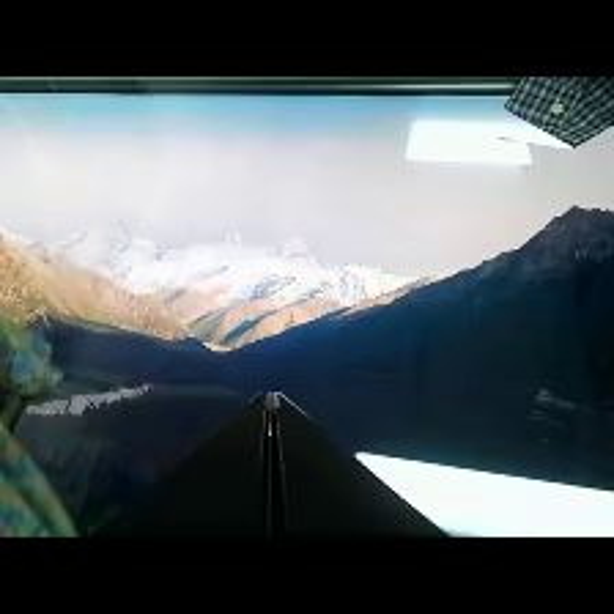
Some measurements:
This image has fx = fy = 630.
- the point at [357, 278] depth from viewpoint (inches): 27
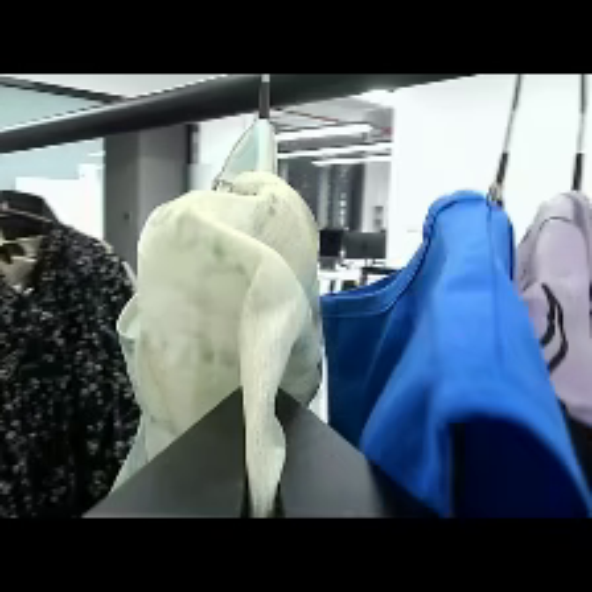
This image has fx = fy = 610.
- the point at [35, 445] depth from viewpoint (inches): 28
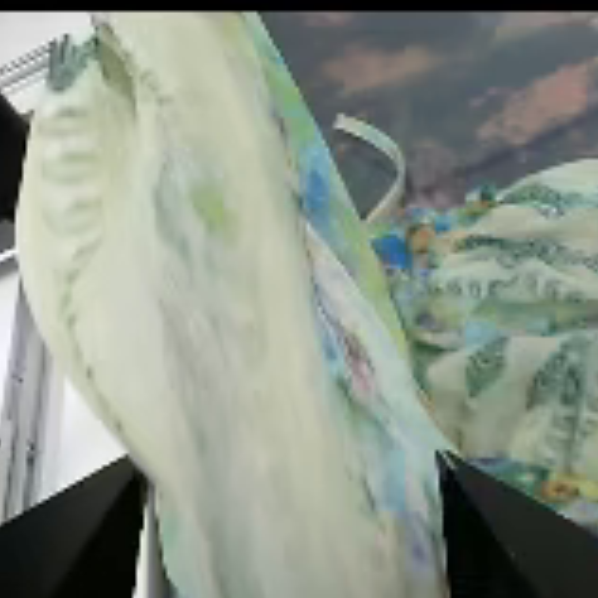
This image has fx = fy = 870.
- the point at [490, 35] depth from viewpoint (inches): 24
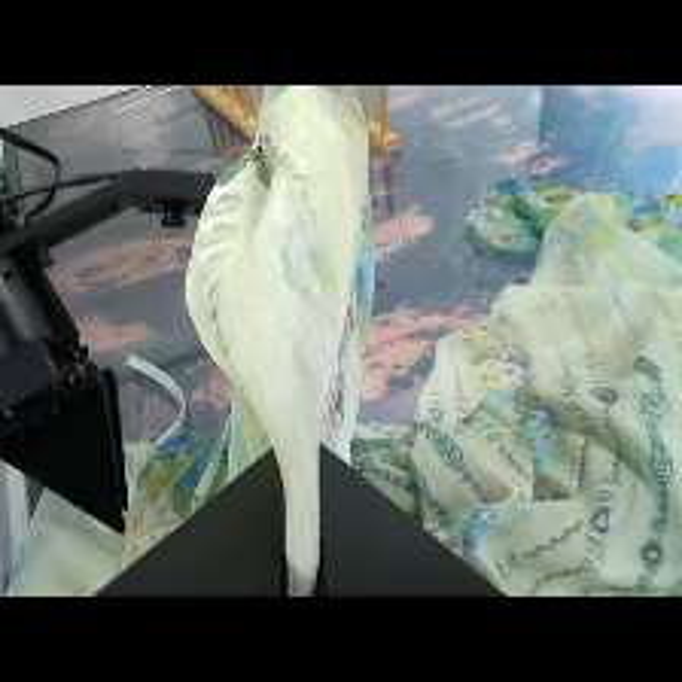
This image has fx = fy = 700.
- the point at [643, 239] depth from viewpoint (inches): 24
